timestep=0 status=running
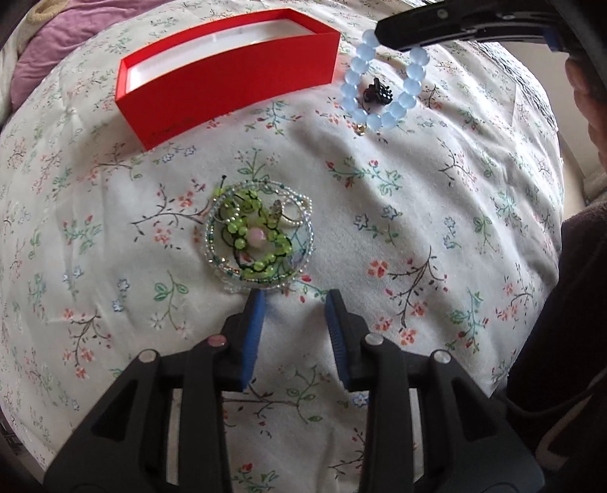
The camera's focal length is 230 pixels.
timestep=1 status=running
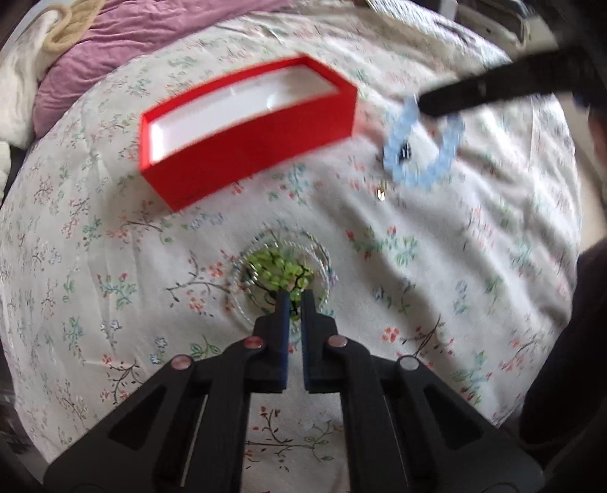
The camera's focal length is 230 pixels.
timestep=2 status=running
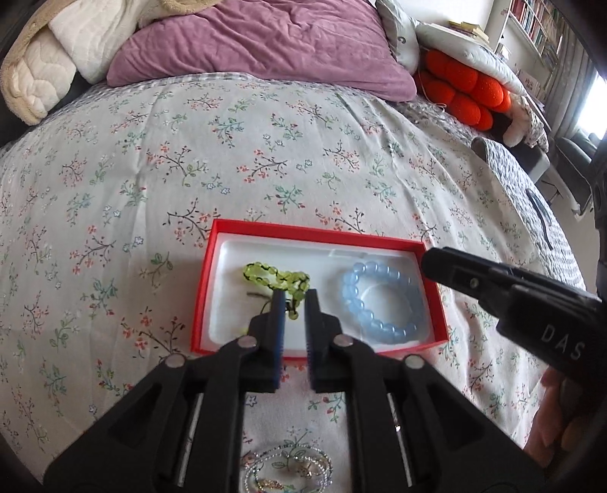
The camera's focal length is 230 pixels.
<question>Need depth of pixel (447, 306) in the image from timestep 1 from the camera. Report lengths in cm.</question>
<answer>12.6 centimeters</answer>
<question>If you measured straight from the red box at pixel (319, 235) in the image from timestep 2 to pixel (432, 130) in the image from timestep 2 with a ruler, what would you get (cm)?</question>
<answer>48.8 centimeters</answer>
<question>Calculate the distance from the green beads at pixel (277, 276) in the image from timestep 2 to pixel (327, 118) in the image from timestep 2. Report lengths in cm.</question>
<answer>27.3 centimeters</answer>
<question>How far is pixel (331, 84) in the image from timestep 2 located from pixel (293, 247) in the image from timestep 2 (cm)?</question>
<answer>49.3 centimeters</answer>
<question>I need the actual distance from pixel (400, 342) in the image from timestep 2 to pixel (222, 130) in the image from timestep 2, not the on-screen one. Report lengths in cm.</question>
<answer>29.7 centimeters</answer>
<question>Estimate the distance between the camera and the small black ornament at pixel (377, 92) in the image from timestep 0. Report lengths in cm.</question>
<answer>15.9 centimeters</answer>
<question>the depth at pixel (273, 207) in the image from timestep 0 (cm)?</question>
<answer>13.9 centimeters</answer>
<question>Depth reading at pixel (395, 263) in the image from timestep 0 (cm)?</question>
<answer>12.6 centimeters</answer>
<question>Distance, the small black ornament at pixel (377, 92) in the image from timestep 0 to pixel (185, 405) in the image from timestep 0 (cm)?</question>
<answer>22.6 centimeters</answer>
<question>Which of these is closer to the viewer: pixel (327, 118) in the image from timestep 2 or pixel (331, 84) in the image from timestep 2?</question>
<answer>pixel (327, 118) in the image from timestep 2</answer>
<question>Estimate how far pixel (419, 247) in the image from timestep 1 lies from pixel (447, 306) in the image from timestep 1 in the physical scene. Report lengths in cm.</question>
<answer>4.6 centimeters</answer>
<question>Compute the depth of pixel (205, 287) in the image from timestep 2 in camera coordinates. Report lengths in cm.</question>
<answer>13.4 centimeters</answer>
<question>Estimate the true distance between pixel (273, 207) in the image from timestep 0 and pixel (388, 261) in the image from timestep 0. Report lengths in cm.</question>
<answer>7.5 centimeters</answer>
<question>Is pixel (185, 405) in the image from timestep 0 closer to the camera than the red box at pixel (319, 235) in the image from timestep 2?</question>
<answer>yes</answer>
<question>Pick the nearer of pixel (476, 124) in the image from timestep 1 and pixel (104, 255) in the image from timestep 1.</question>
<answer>pixel (104, 255) in the image from timestep 1</answer>
